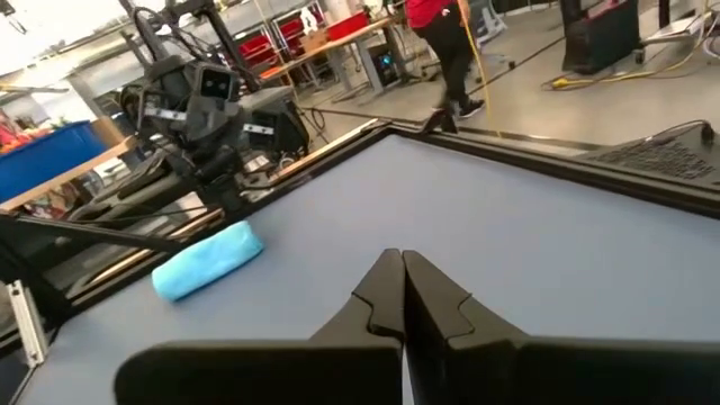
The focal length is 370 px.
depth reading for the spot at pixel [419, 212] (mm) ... 505
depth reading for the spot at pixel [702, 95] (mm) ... 1863
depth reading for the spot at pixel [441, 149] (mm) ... 664
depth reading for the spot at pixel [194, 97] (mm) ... 511
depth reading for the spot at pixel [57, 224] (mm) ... 571
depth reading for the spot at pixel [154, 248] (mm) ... 620
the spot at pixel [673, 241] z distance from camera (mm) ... 315
